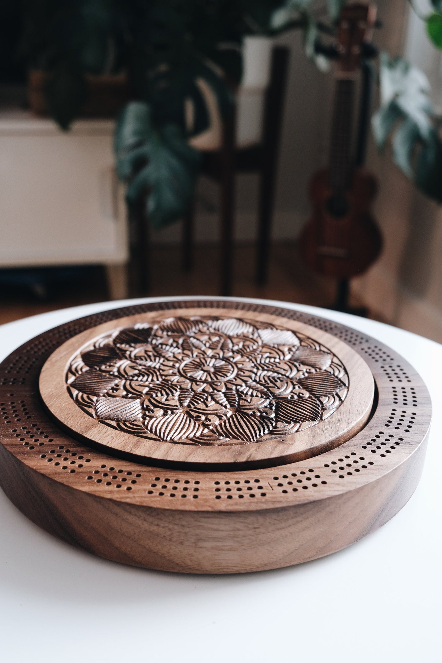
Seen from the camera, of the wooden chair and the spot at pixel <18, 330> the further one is the wooden chair.
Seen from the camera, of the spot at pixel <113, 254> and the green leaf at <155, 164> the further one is the spot at pixel <113, 254>.
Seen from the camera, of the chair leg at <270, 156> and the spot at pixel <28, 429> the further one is the chair leg at <270, 156>.
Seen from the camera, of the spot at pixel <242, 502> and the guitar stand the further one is the guitar stand.
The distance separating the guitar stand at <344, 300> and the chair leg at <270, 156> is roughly 0.44 metres.
